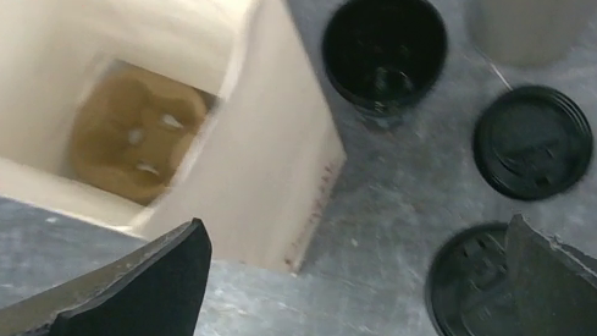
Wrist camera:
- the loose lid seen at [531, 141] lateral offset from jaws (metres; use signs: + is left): -0.138
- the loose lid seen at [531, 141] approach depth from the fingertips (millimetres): 206
